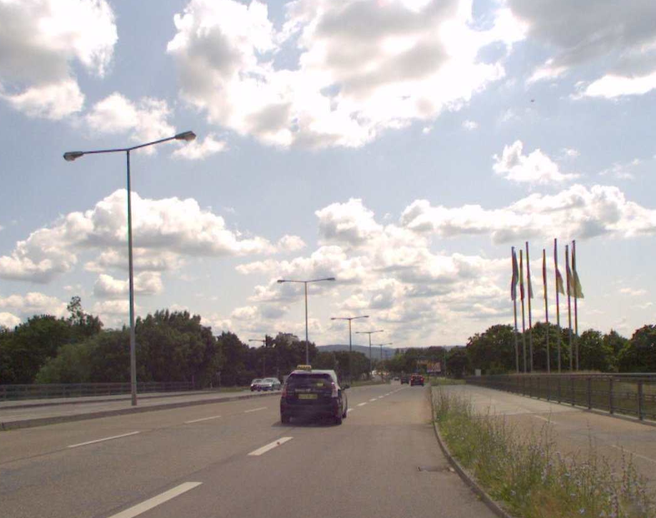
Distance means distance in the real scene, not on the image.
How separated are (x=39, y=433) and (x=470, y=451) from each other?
10.3 m

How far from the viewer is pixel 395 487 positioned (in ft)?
25.2

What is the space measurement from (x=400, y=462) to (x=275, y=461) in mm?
2108

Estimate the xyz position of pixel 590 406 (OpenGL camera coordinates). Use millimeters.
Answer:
(7760, -4386, -18440)

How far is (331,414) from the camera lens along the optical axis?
15899 mm

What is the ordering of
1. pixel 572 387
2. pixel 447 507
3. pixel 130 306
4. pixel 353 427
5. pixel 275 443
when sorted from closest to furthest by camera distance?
pixel 447 507 < pixel 275 443 < pixel 353 427 < pixel 572 387 < pixel 130 306

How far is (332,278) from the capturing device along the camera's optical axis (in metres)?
57.7

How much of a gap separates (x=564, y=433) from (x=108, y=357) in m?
53.5

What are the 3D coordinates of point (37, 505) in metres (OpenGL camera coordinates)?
(-3.32, -2.73, -6.29)

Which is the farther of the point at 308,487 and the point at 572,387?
the point at 572,387

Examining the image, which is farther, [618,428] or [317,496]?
[618,428]

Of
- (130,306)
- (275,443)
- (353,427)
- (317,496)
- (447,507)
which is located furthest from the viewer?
(130,306)

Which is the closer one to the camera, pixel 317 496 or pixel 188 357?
pixel 317 496

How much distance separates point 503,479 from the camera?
7.15 m

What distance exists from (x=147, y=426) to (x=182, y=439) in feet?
10.6

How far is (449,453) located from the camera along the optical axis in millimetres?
9831

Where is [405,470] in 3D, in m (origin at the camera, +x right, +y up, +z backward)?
(1.17, -3.23, -9.19)

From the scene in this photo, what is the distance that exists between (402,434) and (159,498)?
27.1 feet

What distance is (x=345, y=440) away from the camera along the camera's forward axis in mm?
12809

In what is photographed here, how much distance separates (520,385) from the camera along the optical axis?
33132 millimetres

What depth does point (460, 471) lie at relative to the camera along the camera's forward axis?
8723 mm

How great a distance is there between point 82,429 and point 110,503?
364 inches

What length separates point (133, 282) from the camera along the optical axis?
76.9 ft
